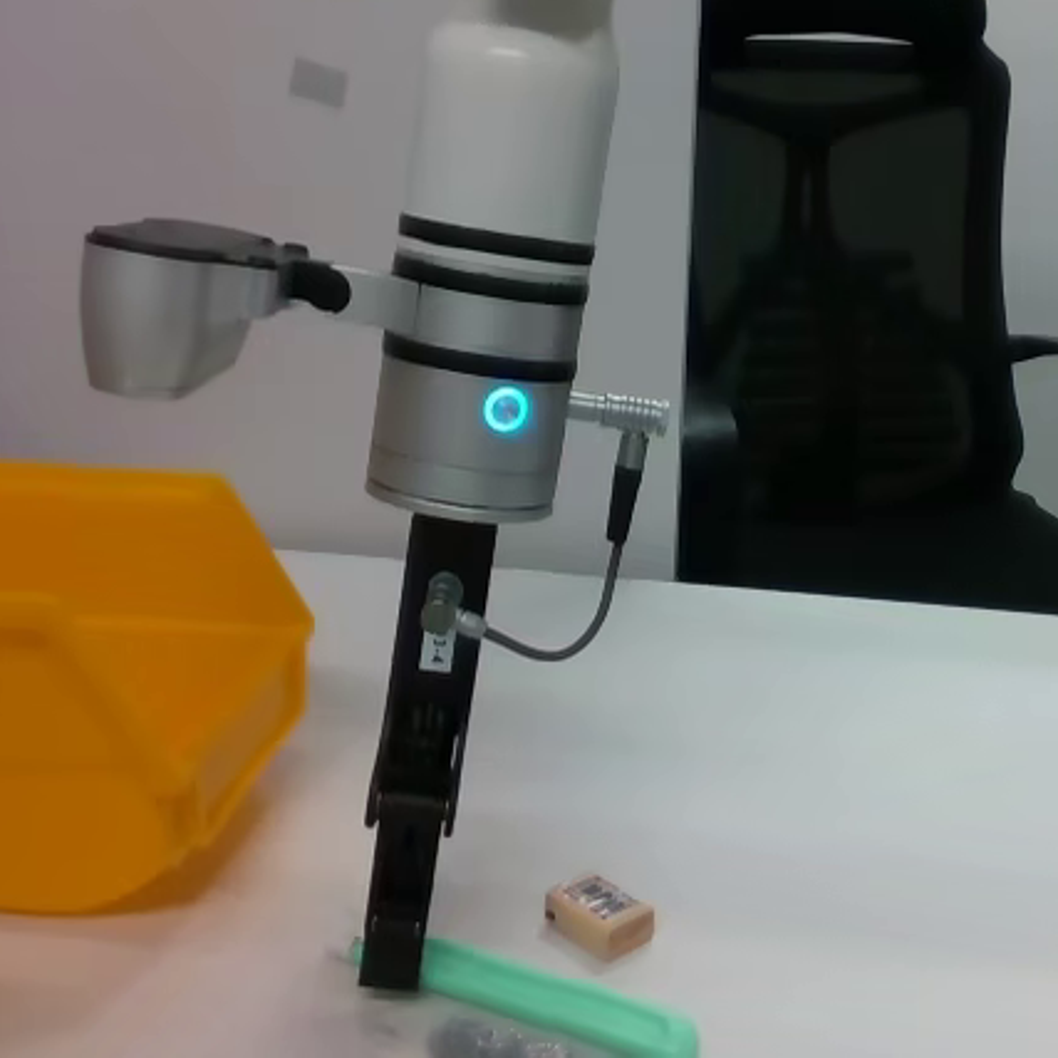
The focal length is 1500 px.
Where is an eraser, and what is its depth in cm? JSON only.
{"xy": [600, 913], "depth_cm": 49.7}
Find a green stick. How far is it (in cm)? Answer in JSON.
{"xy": [553, 1004], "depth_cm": 46.0}
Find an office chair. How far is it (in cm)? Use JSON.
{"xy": [910, 313], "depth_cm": 187.6}
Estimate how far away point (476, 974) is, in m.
0.468
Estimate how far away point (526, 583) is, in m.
0.828
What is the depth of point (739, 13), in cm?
181.4
